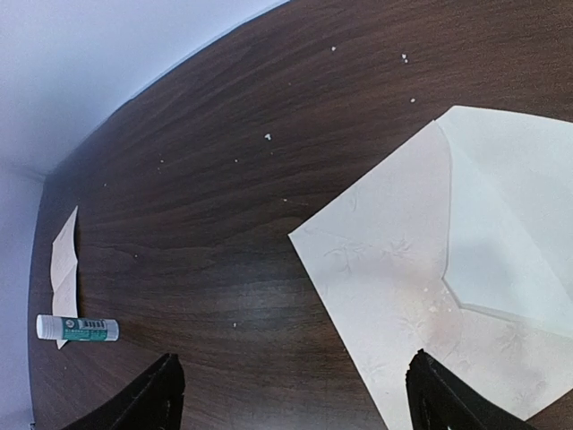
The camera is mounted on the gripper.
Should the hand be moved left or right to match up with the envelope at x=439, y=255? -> Right
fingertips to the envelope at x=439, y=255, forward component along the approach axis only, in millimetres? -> 57 millimetres
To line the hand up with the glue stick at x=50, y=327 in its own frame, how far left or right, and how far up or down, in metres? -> 0.226 metres to the left, 0.094 metres down
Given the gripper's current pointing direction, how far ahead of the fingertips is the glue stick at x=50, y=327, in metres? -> 0.085 metres
